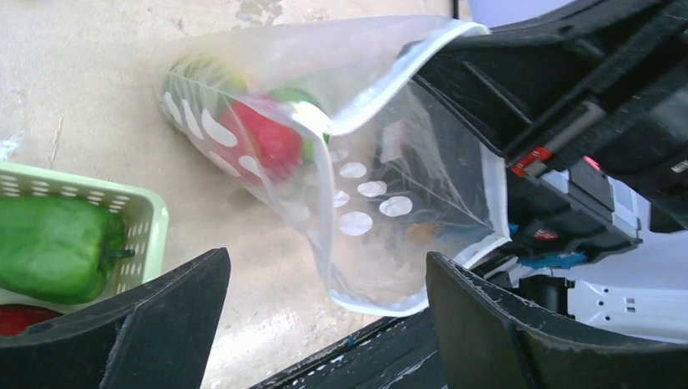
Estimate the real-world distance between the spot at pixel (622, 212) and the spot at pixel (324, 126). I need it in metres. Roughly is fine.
It comes to 0.54 m.
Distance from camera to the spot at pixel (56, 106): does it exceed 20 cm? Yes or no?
Yes.
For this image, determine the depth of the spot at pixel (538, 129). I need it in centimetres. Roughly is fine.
Estimated at 18 cm.
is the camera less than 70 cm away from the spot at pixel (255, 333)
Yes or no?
Yes.
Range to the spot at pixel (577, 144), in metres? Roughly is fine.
It's about 0.18 m away.
